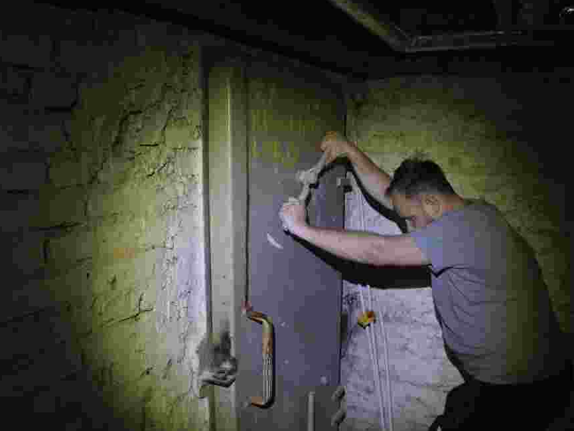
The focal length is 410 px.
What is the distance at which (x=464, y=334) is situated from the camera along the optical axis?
1697 mm

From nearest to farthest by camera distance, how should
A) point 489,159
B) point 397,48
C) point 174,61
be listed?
1. point 174,61
2. point 397,48
3. point 489,159

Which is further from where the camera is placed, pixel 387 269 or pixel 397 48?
pixel 387 269

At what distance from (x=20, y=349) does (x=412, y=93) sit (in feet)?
6.31

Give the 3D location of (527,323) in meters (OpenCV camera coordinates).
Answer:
(0.98, 0.44, 1.63)

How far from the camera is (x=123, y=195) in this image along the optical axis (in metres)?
1.04

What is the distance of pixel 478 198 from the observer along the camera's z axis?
1.99m

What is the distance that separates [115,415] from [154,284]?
0.35 m

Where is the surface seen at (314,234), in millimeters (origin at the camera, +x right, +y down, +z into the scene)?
(103, 73, 1528)

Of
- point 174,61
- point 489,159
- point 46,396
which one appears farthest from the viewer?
point 489,159

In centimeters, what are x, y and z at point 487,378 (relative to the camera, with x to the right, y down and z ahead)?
(83, 67, 166)

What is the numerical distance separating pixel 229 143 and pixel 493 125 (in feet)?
4.54

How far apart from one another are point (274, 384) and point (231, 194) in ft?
2.43

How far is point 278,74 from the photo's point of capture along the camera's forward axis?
147 centimetres

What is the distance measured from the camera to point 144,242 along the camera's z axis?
1.12m

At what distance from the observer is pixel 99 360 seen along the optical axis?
1002mm

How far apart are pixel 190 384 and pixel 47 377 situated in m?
0.50

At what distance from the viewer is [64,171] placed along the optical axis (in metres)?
0.89

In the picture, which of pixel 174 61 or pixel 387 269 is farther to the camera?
pixel 387 269

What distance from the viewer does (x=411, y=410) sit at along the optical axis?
230 cm

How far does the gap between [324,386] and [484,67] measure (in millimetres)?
1660

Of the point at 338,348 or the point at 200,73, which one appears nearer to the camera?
the point at 200,73

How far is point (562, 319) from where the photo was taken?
6.28ft
